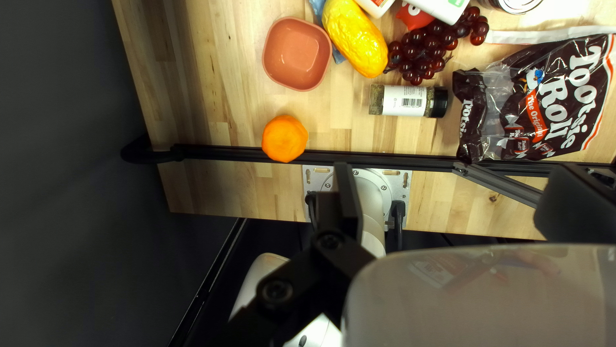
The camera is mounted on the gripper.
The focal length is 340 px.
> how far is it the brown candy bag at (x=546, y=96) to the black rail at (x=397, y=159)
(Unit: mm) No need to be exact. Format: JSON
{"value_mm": 212}
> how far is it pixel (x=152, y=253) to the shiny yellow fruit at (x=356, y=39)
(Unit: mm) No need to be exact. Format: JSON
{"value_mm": 565}
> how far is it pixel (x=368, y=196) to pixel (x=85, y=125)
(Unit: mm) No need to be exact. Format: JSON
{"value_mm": 445}
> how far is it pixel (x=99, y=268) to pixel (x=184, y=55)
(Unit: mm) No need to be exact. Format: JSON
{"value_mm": 373}
